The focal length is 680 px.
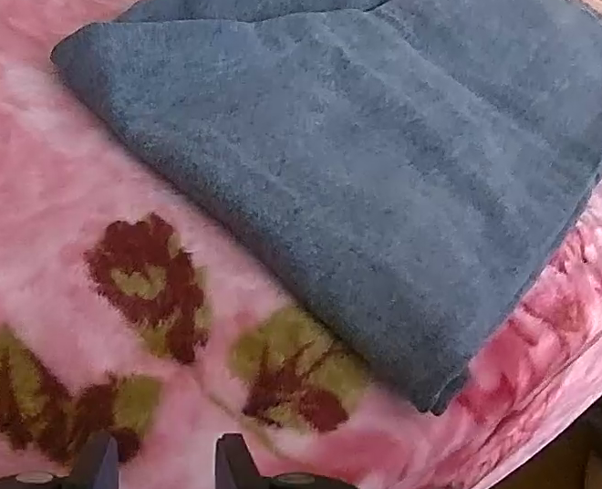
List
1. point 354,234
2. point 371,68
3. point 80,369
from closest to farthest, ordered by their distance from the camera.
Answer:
1. point 80,369
2. point 354,234
3. point 371,68

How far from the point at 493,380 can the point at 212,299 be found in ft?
0.439

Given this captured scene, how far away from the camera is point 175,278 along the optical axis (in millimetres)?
233

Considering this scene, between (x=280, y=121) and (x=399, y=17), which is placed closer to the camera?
(x=280, y=121)

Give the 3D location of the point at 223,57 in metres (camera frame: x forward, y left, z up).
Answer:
(0.330, 0.037, 0.094)

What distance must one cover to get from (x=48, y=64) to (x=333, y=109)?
0.141 metres

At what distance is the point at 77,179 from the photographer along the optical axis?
0.805 ft

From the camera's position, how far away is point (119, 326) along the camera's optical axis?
21.1 centimetres

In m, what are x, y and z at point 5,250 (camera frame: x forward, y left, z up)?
(0.209, 0.097, -0.001)

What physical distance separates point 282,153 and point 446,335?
108 millimetres

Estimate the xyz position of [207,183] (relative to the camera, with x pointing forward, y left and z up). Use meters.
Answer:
(0.262, 0.036, 0.024)

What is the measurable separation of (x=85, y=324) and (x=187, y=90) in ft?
0.446

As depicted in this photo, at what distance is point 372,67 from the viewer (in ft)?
1.271

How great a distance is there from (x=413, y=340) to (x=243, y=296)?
0.065 m

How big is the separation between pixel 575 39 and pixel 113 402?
1.491ft

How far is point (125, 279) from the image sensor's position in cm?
22.4

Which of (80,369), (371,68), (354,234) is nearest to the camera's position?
(80,369)

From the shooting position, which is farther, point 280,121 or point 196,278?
point 280,121

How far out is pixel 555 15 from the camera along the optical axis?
1.645 ft

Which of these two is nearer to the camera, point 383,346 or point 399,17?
point 383,346

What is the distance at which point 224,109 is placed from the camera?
0.989 ft

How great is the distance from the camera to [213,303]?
0.769ft

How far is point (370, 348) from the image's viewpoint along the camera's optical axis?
0.807 ft
